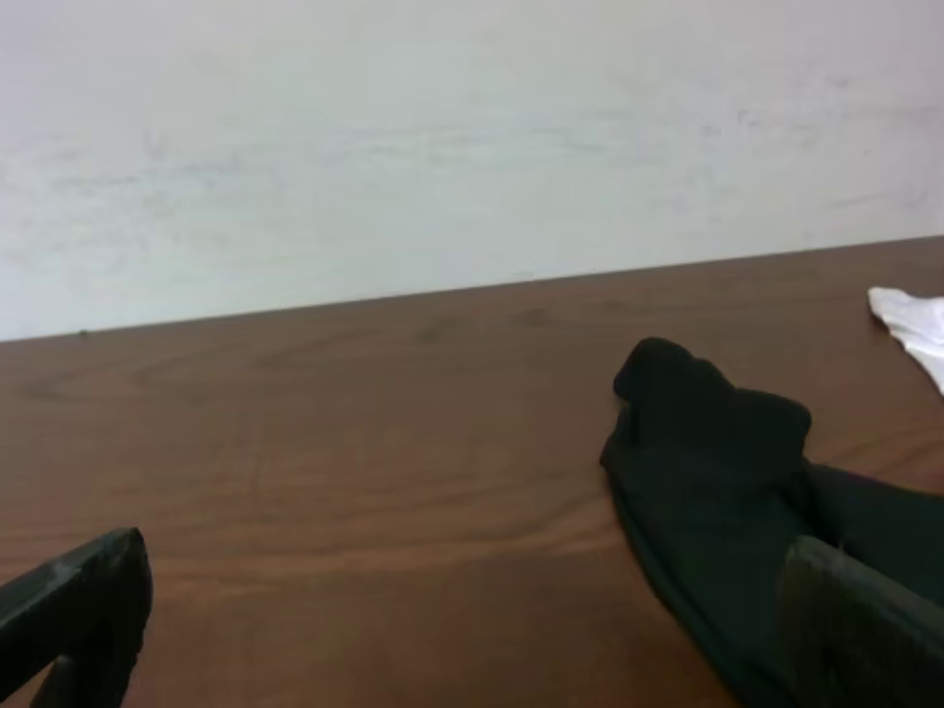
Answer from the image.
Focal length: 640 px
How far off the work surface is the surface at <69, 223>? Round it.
4 inches.
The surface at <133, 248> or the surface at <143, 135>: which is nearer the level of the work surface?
The surface at <133, 248>.
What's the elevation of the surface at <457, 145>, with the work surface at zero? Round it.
5 inches.
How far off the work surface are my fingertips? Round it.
7 inches.
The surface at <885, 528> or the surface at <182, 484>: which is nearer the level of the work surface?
The surface at <182, 484>.
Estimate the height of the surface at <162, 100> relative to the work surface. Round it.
8 inches.
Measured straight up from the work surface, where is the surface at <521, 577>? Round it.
0 inches.
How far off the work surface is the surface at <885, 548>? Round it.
2 inches.
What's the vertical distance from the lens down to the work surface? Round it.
10 inches.
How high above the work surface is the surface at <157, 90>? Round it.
8 inches.
